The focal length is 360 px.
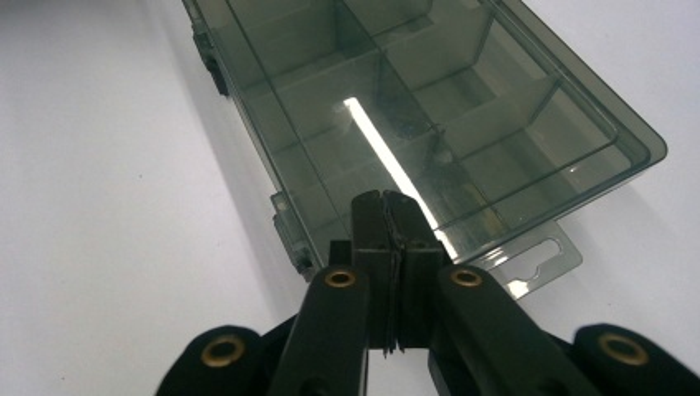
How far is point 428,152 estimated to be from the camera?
0.473 ft

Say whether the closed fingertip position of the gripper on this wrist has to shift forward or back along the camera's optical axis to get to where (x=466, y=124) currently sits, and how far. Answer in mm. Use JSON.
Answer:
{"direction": "forward", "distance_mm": 39}

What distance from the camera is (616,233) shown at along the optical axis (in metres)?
0.17

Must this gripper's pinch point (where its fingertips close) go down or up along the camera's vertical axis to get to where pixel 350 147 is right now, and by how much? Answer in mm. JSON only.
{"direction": "up", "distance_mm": 33}

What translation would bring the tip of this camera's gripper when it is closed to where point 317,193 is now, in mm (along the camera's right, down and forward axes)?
(-20, -8, 20)

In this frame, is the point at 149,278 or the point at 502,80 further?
the point at 502,80

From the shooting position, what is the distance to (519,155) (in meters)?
0.18

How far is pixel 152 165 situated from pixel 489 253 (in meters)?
0.17

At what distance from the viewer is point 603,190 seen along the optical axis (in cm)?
13.1

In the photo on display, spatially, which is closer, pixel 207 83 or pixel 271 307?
pixel 271 307

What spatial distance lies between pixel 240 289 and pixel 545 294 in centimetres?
13.5

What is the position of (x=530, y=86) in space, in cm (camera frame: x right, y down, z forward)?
(7.6, -4.7, 15.0)

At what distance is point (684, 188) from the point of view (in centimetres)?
17.4

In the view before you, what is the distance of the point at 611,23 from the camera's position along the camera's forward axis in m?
0.22

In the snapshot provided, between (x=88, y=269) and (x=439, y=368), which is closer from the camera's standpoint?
(x=439, y=368)

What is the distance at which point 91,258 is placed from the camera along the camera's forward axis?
0.17 meters

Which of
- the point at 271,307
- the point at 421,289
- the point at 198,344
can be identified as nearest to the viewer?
the point at 198,344

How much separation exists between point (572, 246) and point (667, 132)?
11.5 cm

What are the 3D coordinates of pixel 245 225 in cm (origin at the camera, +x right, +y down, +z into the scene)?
(-5.0, 1.3, 17.4)

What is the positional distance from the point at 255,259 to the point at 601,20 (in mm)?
248

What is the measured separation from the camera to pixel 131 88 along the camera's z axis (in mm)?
211

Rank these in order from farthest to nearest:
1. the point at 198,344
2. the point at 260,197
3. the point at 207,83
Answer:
the point at 207,83
the point at 260,197
the point at 198,344

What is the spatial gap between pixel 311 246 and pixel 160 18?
0.21m

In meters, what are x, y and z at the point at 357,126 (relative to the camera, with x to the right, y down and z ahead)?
(0.004, -0.038, 0.190)

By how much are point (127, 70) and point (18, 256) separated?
0.388 ft

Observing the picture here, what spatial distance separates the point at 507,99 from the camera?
0.15 m

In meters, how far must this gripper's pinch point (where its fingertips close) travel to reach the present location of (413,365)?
0.07
